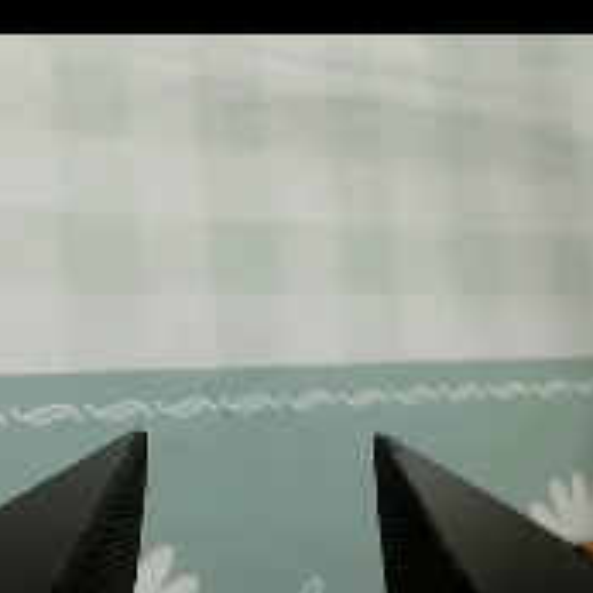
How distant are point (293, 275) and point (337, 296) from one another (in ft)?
0.095

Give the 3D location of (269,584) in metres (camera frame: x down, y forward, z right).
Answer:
(0.144, 0.405, -0.014)

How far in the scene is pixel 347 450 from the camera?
1.445 feet

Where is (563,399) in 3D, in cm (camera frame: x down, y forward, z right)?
(6.4, 51.7, 16.7)

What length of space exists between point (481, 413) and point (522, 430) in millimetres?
32

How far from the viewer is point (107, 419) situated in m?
0.385

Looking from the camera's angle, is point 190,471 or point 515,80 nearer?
point 190,471

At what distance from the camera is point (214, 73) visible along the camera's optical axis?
1.473ft

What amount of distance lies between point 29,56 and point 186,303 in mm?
142

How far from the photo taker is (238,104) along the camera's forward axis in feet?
1.483

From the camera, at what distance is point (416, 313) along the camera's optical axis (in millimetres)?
479

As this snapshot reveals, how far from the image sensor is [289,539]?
16.32 inches

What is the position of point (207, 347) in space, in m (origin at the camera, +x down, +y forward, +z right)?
(0.026, 0.416, -0.045)

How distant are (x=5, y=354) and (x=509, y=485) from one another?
29.4 cm

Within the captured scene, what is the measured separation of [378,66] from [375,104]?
25mm

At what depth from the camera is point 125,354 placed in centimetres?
39.6

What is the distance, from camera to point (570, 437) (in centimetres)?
51.3

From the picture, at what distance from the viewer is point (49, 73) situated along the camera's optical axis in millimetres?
406

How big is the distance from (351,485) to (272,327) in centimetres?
9.4
